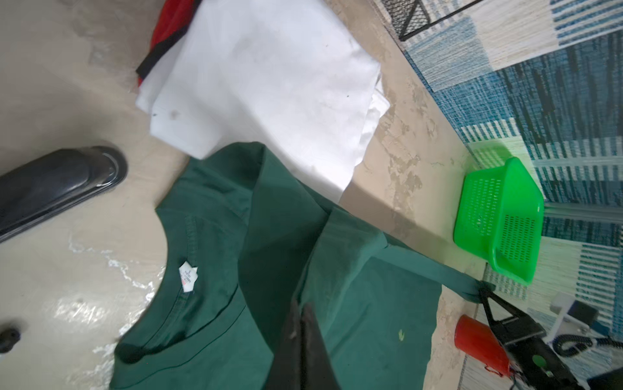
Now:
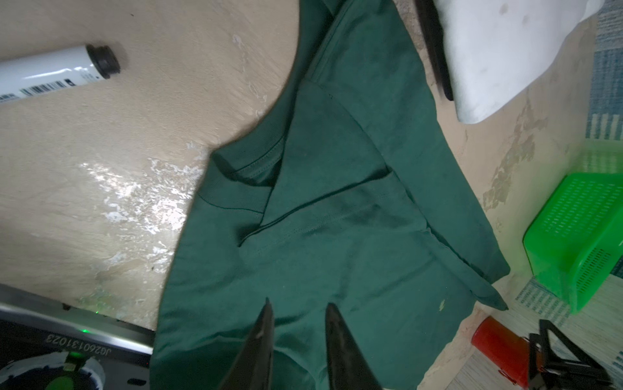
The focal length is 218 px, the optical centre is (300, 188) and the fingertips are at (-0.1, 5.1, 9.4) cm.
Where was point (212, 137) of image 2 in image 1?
[115, 332]
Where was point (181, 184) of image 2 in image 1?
[96, 380]
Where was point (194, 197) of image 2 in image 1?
[109, 387]
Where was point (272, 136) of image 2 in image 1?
[166, 305]
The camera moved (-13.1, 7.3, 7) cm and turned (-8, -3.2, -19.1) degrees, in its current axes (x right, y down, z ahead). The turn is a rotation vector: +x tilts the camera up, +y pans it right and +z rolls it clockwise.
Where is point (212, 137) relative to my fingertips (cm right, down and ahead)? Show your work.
Same point in image 1: (115, 332)
Lens distortion: small
Without the rotation = (115, 332) rotated by (8, 3.2, 19.1) degrees = (117, 229)
Parallax in x = 117 - 212 = -95 px
Pixels from centre = 117 - 300 = -183 px
Depth = (focal length * move right - pixels from centre * move ahead) / parallax = (218 * (-13.1) - (-183) * 7) / (-95) = (-2855.8 - (-1281)) / (-95) = -1574.8 / (-95) = 16.6 cm
Right of the camera ≈ -6.6 cm
Down from the camera ≈ -3.6 cm
Offset = (right, down, depth) - fingertips = (-6.6, -3.6, 16.6) - (-0.1, 5.1, 9.4) = (-6.5, -8.7, 7.2) cm
Would the fingertips close on that exact spot? no
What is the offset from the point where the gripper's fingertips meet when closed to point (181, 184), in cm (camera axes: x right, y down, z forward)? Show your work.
Same point in image 1: (96, 380)
Lens distortion: small
Without the rotation = (96, 380) rotated by (8, 3.2, 19.1) degrees = (93, 262)
Parallax in x = 93 - 181 = -88 px
Pixels from centre = 93 - 300 = -207 px
Depth = (focal length * move right - pixels from centre * move ahead) / parallax = (218 * (-13.1) - (-207) * 7) / (-88) = (-2855.8 - (-1449)) / (-88) = -1406.8 / (-88) = 16.0 cm
Right of the camera = (x - centre x) * depth / focal length = (181 - 300) * 16.0 / 218 = -8.7 cm
Down from the camera = (y - centre y) * depth / focal length = (184 - 188) * 16.0 / 218 = -0.3 cm
Offset = (right, down, depth) - fingertips = (-8.7, -0.3, 16.0) - (-0.1, 5.1, 9.4) = (-8.6, -5.4, 6.6) cm
Would the fingertips close on that exact spot? no
